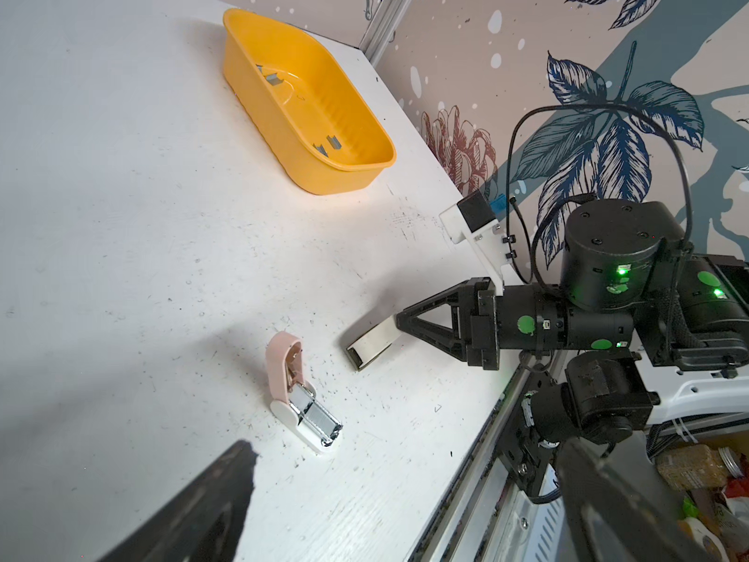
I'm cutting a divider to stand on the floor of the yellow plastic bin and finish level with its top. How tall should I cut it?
approximately 6.2 centimeters

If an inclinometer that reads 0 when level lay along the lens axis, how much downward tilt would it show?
approximately 44 degrees

